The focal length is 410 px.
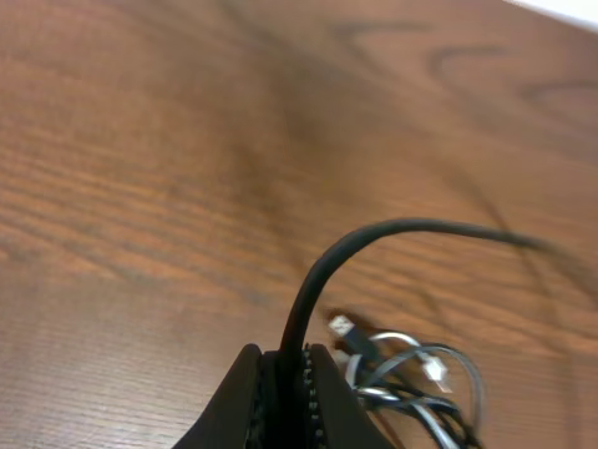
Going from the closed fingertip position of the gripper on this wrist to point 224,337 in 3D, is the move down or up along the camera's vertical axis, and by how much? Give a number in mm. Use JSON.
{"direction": "down", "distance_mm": 48}

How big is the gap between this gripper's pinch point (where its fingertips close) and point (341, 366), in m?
0.228

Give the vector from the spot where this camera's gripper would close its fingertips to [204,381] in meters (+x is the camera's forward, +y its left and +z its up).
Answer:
(0.187, 0.062, -0.076)

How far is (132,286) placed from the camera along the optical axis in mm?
282

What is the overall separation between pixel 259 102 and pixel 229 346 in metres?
0.193

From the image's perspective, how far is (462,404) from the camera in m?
0.327

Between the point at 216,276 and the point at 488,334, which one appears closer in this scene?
the point at 216,276

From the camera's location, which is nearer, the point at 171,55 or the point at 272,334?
the point at 272,334

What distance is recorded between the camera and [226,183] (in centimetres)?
31.2

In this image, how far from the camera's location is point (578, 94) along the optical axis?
0.421 metres

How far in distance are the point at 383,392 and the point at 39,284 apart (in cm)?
25.4

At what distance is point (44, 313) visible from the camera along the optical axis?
0.265 m

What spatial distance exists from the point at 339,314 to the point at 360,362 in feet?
0.124

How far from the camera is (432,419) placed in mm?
308

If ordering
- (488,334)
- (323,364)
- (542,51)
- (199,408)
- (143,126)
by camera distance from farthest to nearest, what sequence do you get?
(542,51), (488,334), (143,126), (199,408), (323,364)

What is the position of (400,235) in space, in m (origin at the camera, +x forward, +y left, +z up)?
(0.341, -0.084, -0.009)

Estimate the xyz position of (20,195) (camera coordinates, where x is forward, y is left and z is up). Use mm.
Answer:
(274, 195, 20)

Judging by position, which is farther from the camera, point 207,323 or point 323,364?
point 207,323

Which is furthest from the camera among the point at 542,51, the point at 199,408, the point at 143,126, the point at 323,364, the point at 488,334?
the point at 542,51

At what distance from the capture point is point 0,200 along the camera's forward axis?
0.271 m

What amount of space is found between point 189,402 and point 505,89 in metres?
0.395

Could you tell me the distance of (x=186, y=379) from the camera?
0.280 m

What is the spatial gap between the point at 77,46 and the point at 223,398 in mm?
328

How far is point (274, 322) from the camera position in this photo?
0.991 feet

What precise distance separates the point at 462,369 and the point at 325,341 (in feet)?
0.392

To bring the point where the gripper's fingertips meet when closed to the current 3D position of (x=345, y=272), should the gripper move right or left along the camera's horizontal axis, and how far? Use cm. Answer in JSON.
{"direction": "right", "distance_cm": 4.1}

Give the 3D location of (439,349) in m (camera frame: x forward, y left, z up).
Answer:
(0.328, -0.112, -0.101)
